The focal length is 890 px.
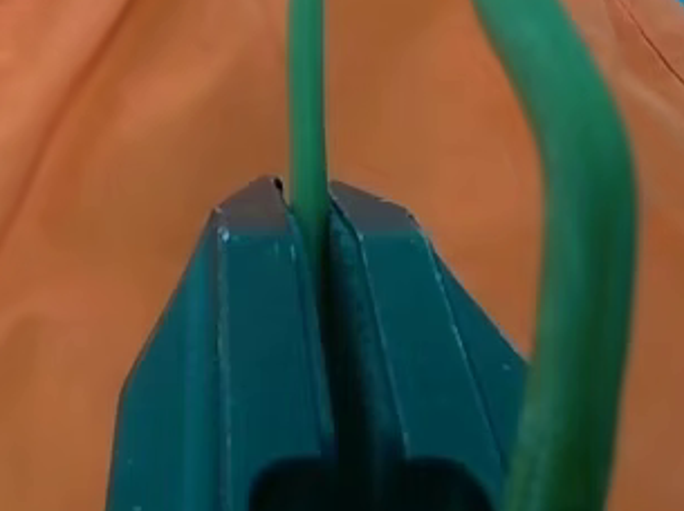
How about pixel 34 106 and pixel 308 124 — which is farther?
pixel 34 106

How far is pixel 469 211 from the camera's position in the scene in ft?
0.674

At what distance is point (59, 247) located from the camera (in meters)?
0.193

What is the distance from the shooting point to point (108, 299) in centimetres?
19.1

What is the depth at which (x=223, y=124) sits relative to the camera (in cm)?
20.8

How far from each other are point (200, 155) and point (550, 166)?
14.8cm

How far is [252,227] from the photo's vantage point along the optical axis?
0.078 m

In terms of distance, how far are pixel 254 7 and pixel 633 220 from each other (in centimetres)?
16.7

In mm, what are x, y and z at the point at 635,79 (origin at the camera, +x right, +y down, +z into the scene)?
(68, -42, 214)

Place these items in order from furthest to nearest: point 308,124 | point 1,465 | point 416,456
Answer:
point 1,465 > point 308,124 > point 416,456

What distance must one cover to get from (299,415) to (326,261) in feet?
0.069

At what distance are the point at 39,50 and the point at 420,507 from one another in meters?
0.173

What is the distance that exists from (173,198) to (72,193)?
23 millimetres

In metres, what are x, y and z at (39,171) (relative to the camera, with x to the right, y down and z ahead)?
(-0.070, -0.019, 0.197)

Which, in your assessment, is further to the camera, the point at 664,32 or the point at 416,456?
the point at 664,32

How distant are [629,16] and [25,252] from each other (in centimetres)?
15.6

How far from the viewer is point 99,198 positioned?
0.198m

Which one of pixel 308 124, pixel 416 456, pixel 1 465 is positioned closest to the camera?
pixel 416 456

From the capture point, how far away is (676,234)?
204 millimetres

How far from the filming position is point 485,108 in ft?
0.693

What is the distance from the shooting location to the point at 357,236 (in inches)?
3.06

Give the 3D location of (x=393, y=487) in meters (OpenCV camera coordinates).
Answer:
(0.003, 0.016, 0.064)

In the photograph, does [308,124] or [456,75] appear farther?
[456,75]
